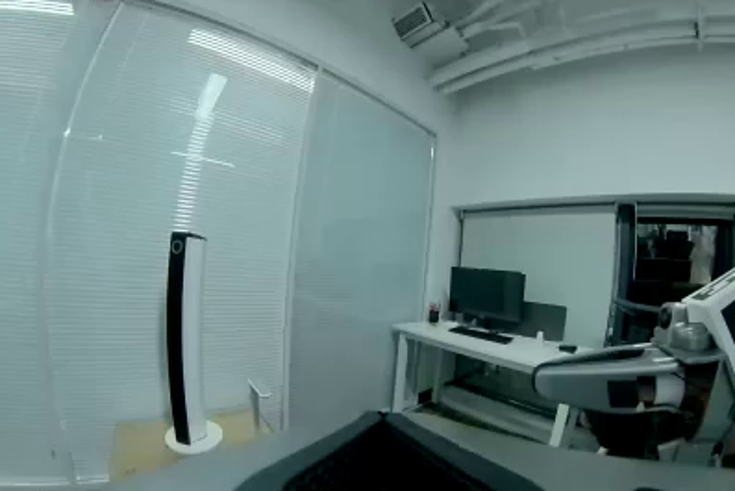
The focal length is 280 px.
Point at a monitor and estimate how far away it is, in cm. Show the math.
Position in the image: (480, 291)
Edge pixels: (484, 317), (489, 269)
Size in pixels = sqrt((489 - 484)^2 + (317 - 269)^2) = 48 px
Physical size ≈ 35.8 cm
Distance = focal length * physical size / size in pixels = 280 * 35.8 / 48 = 208.8 cm
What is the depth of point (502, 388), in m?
2.593
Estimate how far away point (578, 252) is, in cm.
183.7
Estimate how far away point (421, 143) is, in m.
2.183
